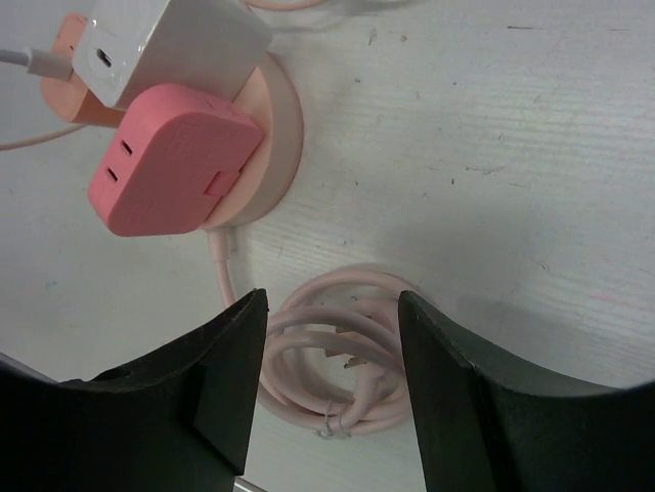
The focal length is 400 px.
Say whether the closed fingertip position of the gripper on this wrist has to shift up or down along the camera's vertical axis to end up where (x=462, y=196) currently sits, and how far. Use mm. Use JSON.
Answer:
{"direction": "up", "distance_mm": 43}

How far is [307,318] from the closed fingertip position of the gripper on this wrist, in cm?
3.5

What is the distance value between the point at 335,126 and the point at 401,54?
0.044 metres

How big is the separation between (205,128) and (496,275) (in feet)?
0.446

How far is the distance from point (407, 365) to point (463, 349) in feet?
0.141

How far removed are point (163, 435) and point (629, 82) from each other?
188mm

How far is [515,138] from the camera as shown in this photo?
0.168 meters

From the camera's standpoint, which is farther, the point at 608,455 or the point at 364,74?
the point at 364,74

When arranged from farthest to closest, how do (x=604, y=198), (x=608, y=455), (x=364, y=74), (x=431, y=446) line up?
(x=364, y=74), (x=604, y=198), (x=431, y=446), (x=608, y=455)

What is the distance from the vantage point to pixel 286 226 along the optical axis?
0.715 feet

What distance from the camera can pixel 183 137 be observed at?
0.144 metres

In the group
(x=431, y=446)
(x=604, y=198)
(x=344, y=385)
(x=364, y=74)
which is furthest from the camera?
(x=344, y=385)

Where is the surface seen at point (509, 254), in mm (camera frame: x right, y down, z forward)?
(76, 1, 176)

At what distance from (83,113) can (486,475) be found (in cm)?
19.6

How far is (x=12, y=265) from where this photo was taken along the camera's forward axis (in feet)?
1.070

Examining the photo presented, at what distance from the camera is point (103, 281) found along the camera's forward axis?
284mm

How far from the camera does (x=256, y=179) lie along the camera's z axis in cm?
18.7

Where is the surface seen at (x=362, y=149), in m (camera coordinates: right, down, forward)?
(0.013, -0.050, 0.195)

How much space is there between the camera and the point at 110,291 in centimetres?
28.3

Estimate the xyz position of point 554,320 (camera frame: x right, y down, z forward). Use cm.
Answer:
(9.4, 2.9, 17.2)

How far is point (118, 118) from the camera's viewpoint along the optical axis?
18.6 centimetres

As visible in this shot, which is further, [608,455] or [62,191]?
[62,191]

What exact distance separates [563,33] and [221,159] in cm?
14.5

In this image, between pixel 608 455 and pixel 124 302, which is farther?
pixel 124 302

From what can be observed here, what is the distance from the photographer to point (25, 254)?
0.317m

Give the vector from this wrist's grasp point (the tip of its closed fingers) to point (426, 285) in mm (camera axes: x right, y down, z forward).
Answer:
(45, -2, 43)

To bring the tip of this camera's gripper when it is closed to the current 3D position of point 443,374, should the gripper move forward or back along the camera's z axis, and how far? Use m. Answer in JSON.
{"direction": "back", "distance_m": 0.060}
